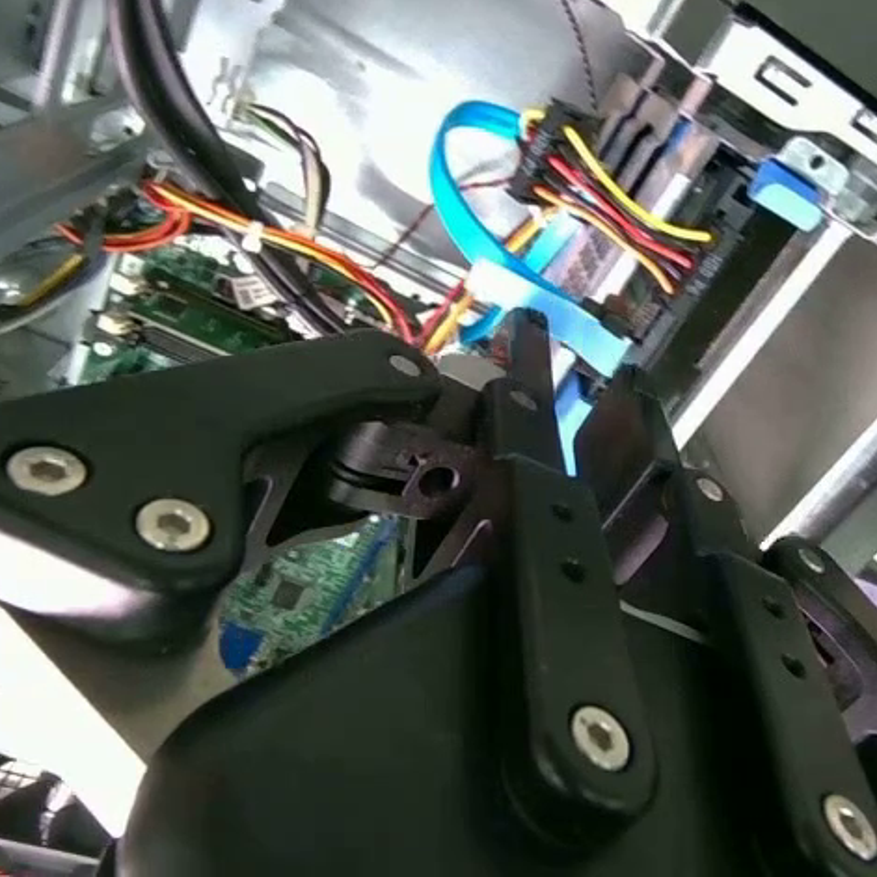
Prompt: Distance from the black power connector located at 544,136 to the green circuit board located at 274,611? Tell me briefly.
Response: Close to 0.342 metres.

